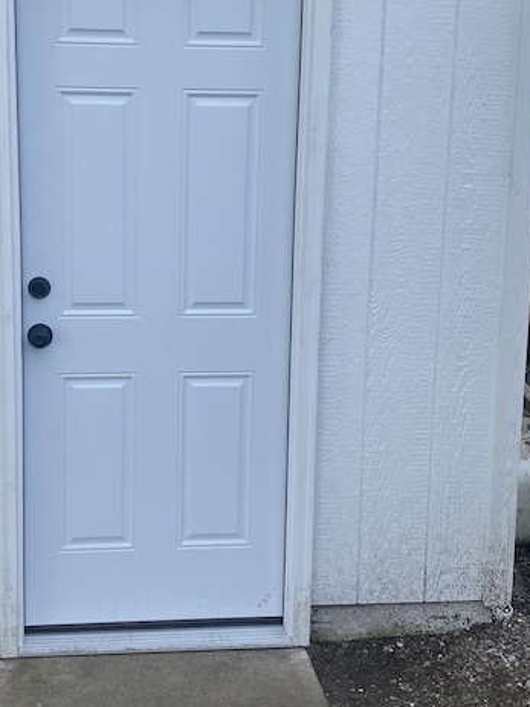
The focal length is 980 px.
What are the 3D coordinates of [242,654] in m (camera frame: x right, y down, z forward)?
(-0.08, 1.02, 3.35)

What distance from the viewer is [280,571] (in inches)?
136

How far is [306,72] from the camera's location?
3.11 meters

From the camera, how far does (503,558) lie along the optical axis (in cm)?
356

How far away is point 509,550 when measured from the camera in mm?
3567

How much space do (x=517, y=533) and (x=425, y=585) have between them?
0.91 meters

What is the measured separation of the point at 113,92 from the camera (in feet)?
10.0

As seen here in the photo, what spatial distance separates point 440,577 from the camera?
3.54 metres

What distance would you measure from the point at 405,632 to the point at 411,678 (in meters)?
0.25

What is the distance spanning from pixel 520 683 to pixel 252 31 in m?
2.29

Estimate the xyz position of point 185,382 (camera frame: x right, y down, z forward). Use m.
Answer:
(-0.27, 0.10, 3.28)

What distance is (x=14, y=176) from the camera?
297 centimetres

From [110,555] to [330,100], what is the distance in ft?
5.52

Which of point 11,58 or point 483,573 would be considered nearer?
point 11,58

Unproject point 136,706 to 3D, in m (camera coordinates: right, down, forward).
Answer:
(-0.40, 1.09, 3.03)

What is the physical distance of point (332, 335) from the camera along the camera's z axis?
3302mm

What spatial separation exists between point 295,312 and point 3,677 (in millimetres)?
1519

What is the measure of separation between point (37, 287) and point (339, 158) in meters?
1.06

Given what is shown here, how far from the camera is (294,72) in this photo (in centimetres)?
315
